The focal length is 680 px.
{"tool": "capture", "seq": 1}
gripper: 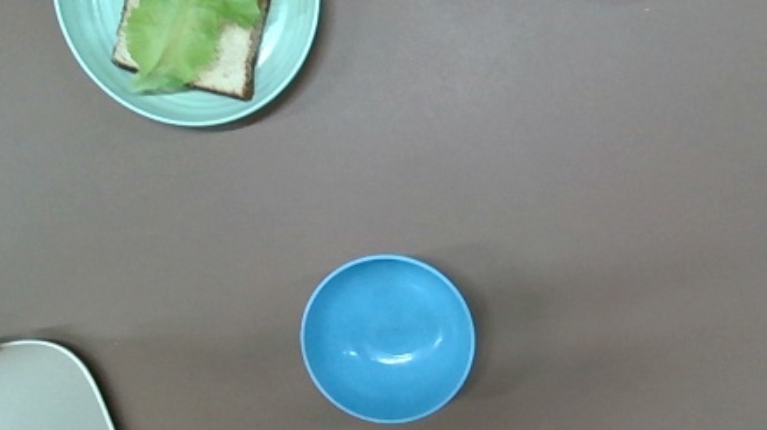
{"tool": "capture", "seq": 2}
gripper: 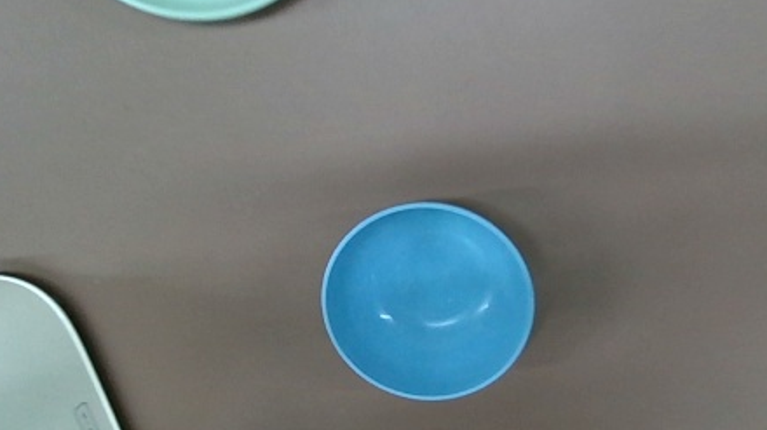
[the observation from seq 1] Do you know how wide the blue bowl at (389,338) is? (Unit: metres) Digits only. 0.136
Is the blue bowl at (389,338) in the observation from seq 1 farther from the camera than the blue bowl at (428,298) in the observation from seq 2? Yes
